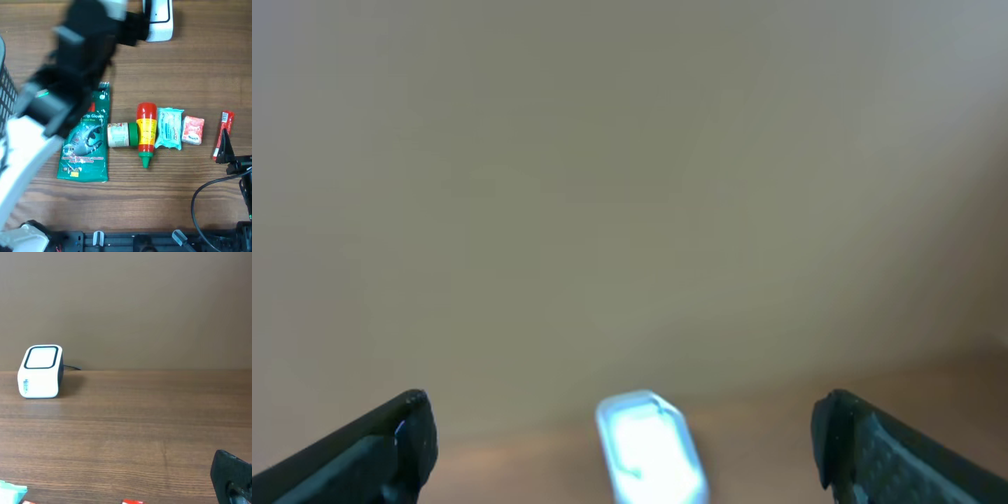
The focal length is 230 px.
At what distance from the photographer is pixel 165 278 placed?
531mm

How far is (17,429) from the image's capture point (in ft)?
1.291

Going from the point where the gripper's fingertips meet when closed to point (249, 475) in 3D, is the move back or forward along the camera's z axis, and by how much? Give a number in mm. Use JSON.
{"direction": "back", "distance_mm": 18}

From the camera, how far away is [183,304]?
56.0 centimetres

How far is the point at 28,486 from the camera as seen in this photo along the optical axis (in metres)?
0.289

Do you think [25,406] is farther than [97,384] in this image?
No

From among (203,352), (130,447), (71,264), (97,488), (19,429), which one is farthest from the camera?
(203,352)

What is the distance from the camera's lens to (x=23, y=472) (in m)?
0.309

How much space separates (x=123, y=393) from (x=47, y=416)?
0.173m

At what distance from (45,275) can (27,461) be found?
1.378 feet

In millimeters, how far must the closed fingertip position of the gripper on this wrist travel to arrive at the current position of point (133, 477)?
238

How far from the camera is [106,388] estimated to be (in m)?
0.534

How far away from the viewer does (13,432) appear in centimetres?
38.5

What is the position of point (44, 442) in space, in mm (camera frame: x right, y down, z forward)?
(-136, 108, 366)

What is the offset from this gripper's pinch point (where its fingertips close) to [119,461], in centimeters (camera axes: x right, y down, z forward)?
(0.0, 8.8, 24.0)

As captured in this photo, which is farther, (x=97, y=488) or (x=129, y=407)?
(x=129, y=407)

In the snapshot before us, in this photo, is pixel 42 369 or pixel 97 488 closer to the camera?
pixel 97 488

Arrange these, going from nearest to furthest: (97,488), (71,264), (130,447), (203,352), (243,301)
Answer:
(97,488)
(130,447)
(71,264)
(243,301)
(203,352)

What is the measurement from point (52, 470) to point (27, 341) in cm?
39.7

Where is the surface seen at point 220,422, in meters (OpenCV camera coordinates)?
(0.167, 0.080, 0.426)

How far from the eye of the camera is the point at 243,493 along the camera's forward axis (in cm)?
7.9

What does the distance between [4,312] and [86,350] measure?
233 millimetres

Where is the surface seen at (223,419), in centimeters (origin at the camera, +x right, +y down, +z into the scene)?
(17.7, 7.6, 43.5)

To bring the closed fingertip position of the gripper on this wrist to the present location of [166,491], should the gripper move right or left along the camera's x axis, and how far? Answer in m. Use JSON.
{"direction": "right", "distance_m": 0.060}

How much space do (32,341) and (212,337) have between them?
1.543 feet

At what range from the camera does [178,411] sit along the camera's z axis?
1.494ft

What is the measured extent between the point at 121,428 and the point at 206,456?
5.59 inches
